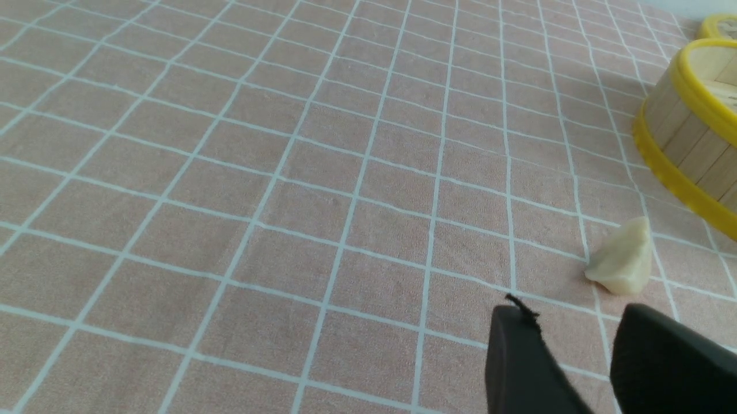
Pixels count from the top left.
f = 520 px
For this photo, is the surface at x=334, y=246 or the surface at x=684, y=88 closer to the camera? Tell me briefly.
Pretty sure it's the surface at x=334, y=246.

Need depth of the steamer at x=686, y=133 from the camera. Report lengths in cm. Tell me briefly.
The camera is 37.7 cm from the steamer at x=686, y=133.

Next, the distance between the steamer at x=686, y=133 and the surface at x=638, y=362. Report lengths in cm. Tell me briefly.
The distance is about 33.6 cm.

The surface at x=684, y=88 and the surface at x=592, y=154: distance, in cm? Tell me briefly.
8.0 cm or so.

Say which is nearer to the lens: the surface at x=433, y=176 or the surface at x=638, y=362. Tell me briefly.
The surface at x=638, y=362 is closer.

